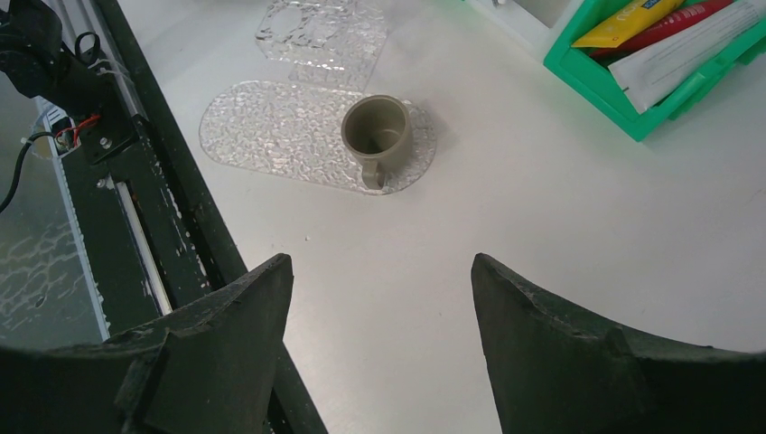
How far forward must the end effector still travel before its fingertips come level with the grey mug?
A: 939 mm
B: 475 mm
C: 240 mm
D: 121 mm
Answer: C
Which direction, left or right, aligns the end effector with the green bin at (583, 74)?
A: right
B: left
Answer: A
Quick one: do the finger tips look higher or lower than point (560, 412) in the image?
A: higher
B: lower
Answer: A
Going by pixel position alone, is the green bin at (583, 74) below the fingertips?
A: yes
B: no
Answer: B
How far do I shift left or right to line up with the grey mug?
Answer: Left 8 mm.
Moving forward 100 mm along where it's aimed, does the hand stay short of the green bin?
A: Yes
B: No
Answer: A
